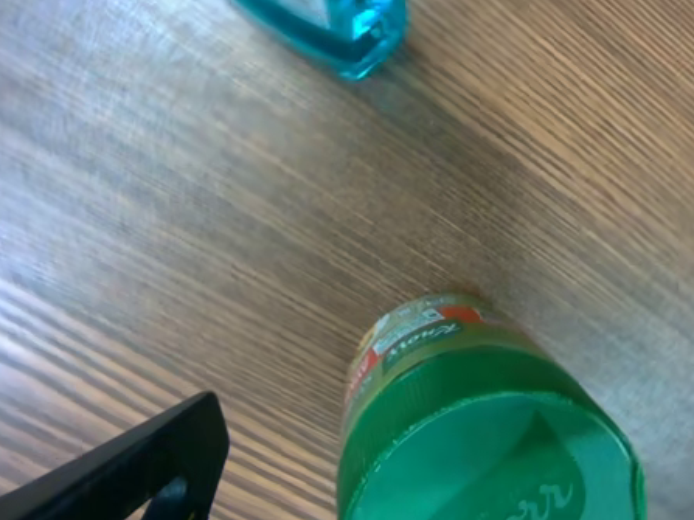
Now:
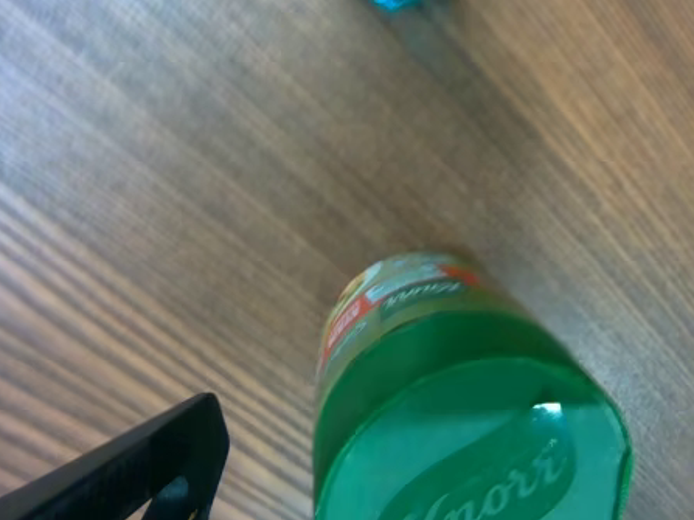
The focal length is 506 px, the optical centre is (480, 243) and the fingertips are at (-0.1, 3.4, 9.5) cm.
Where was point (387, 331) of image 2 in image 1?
[390, 380]
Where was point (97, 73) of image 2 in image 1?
[109, 189]
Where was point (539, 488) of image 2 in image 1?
[552, 514]
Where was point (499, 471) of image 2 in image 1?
[508, 503]
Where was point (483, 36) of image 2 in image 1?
[446, 84]
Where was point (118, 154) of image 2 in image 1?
[138, 258]
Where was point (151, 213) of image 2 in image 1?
[174, 305]
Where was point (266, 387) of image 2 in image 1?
[300, 447]
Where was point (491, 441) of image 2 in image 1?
[493, 476]
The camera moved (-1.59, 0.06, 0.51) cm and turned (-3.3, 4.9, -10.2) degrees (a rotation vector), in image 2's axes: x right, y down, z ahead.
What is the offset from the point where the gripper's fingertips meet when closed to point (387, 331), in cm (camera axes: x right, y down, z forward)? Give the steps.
Same point in image 1: (390, 380)
Lens distortion: small
Corrected for the turn = (390, 380) rotated by (3.3, -4.9, 10.2) degrees = (326, 330)
Parallax in x = 326 - 387 = -61 px
Pixels from centre = 326 - 480 = -154 px
Depth = (focal length × move right - pixels from centre × move ahead) / parallax = (506 × (-1.59) - (-154) × 0.51) / (-61) = (-804.54 - (-78.54)) / (-61) = -726 / (-61) = 11.9 cm
Right of the camera = (x - centre x) × depth / focal length = (387 - 480) × 11.9 / 506 = -2.2 cm
Down from the camera = (y - centre y) × depth / focal length = (331 - 243) × 11.9 / 506 = 2.1 cm
Offset = (right, down, depth) - fingertips = (-2.2, 2.1, 11.9) - (-0.1, 3.4, 9.5) = (-2.1, -1.3, 2.4) cm
Between the fingers? no
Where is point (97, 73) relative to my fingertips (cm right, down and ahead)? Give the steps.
Same point in image 1: (109, 189)
Lens distortion: small
Corrected for the turn = (109, 189) rotated by (3.3, -4.9, 10.2) degrees = (53, 80)
Parallax in x = 53 - 97 = -44 px
Pixels from centre = 53 - 480 = -427 px
Depth = (focal length × move right - pixels from centre × move ahead) / parallax = (506 × (-1.59) - (-427) × 0.51) / (-44) = (-804.54 - (-217.77)) / (-44) = -586.77 / (-44) = 13.3 cm
Right of the camera = (x - centre x) × depth / focal length = (97 - 480) × 13.3 / 506 = -10.1 cm
Down from the camera = (y - centre y) × depth / focal length = (73 - 243) × 13.3 / 506 = -4.5 cm
Offset = (right, down, depth) - fingertips = (-10.1, -4.5, 13.3) - (-0.1, 3.4, 9.5) = (-10.0, -7.9, 3.8) cm
Between the fingers? no
